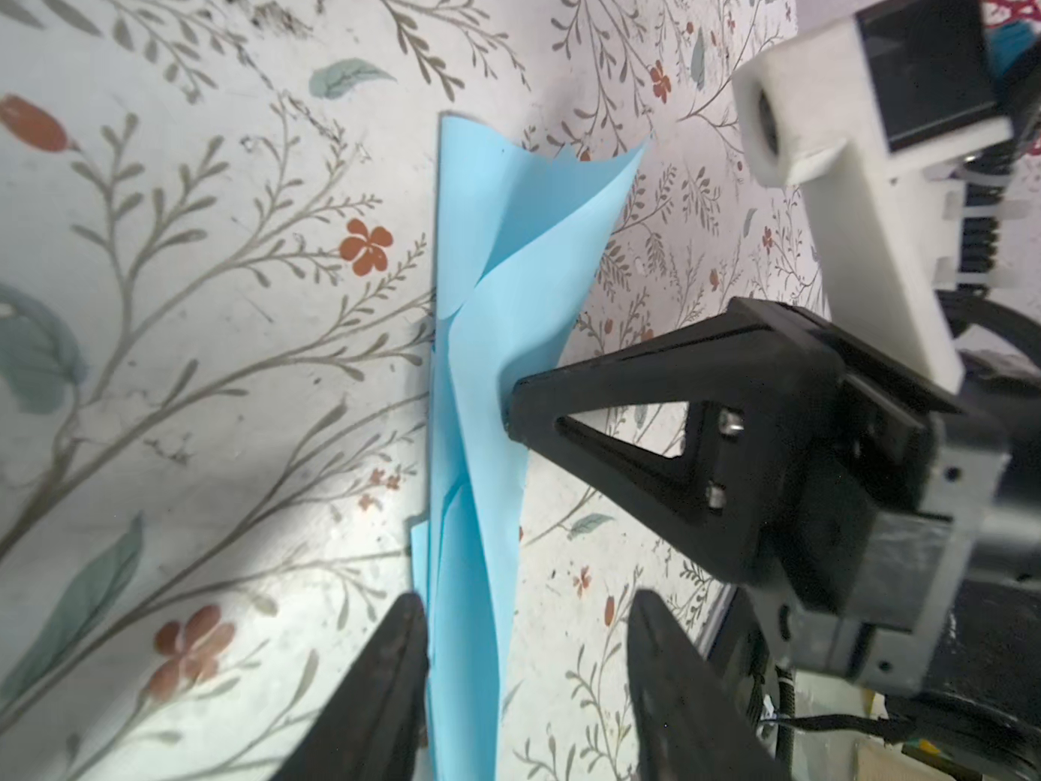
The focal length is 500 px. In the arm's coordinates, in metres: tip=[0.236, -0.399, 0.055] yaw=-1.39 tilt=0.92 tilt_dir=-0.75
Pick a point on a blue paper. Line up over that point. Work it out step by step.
Blue paper: pixel (528, 214)
Where the gripper would land: (372, 546)
Gap right in the picture: about 0.051 m
Gap up in the picture: about 0.088 m
Picture right, in the arm's axes = (cos(yaw), sin(yaw)) = (cos(-1.39), sin(-1.39)) = (0.180, -0.984)
Picture up, in the arm's axes = (-sin(yaw), cos(yaw)) = (0.984, 0.180)
Move = gap right * picture right + gap up * picture up = 0.051 * (0.180, -0.984) + 0.088 * (0.984, 0.180) = (0.096, -0.034) m
Target = tip + move = (0.236, -0.399) + (0.096, -0.034) = (0.332, -0.433) m
Distance to move = sqrt(0.096^2 + (-0.034)^2) = 0.102 m
Lined up to begin with (within 0.02 m)? 0.102 >= 0.02, so no
